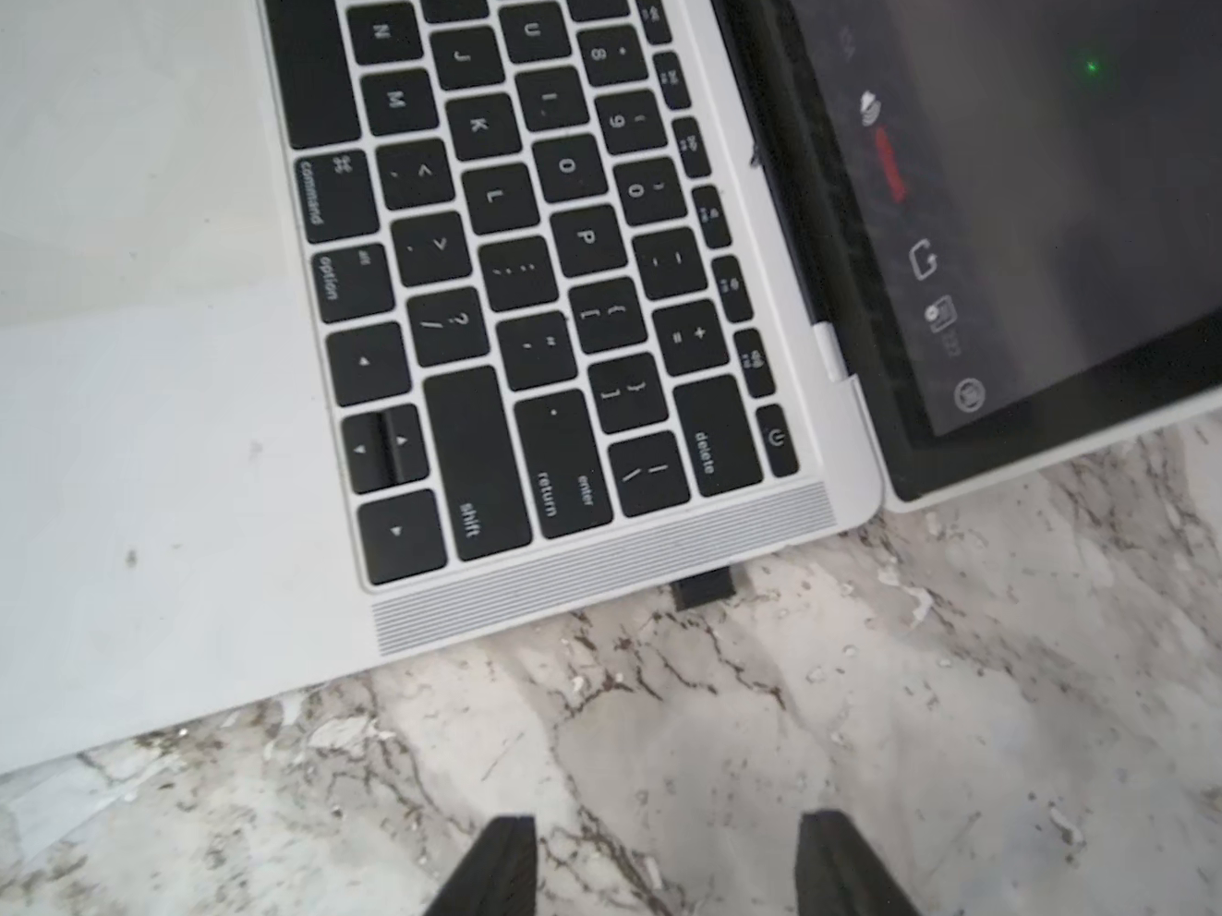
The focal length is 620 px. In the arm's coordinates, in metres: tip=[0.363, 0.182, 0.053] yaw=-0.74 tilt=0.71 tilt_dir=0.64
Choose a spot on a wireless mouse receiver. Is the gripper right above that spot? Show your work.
Wireless mouse receiver: pixel (707, 587)
Spot straight below the gripper: (622, 795)
Error right in the image: about 0.017 m
Error up in the image: about 0.042 m
Image right, in the arm's axes = (cos(yaw), sin(yaw)) = (cos(-0.74), sin(-0.74)) = (0.738, -0.674)
Image up, in the arm's axes = (-sin(yaw), cos(yaw)) = (0.674, 0.738)
Move = error right * image right + error up * image up = 0.017 * (0.738, -0.674) + 0.042 * (0.674, 0.738) = (0.041, 0.020) m
Goal = tip + move = (0.363, 0.182) + (0.041, 0.020) = (0.404, 0.202) m
Distance to move = sqrt(0.041^2 + 0.020^2) = 0.046 m
Lined up (within 0.02 m)? 0.046 >= 0.02, so no
